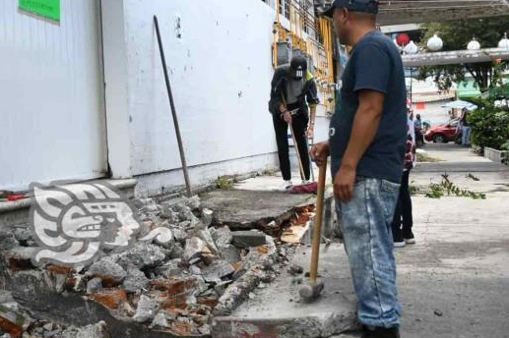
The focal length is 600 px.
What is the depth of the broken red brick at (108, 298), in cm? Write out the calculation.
Edge pixels: (89, 299), (127, 295)
Real size ~ 23.0 cm
Size in the image = sqrt((127 - 89)**2 + (299 - 295)**2) = 38 px
Distance = focal length * real size / size in the image = 600 * 23.0 / 38 = 363.2 cm
